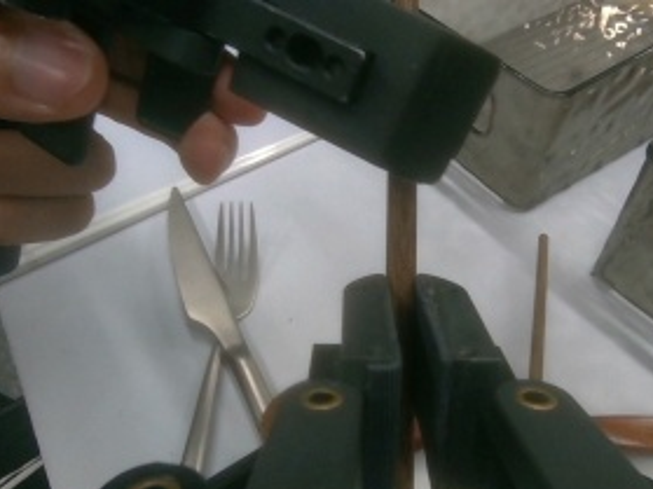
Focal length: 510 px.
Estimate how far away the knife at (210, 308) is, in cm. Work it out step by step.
True span ≈ 1.9 cm
Edge pixels: (191, 318), (227, 301)
Apparent span = √((227 − 191)² + (318 − 301)²) = 40 px
Distance = focal length × true span / apparent span = 510 × 1.9 / 40 = 24.2 cm
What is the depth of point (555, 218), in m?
0.282
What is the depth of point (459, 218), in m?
0.286
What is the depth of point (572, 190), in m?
0.293
